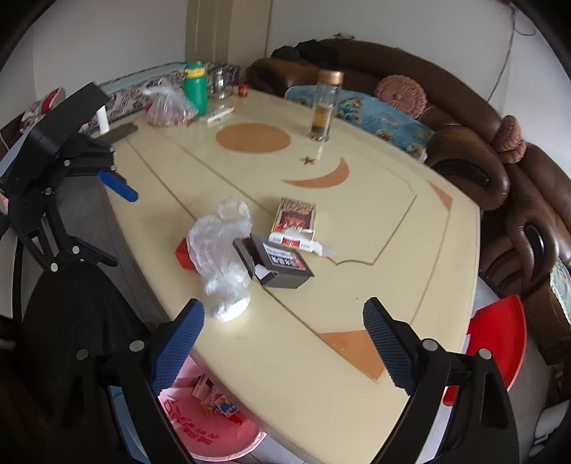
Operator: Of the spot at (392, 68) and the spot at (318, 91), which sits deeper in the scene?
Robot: The spot at (392, 68)
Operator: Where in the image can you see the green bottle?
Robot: (195, 86)
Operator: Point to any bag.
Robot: (223, 250)
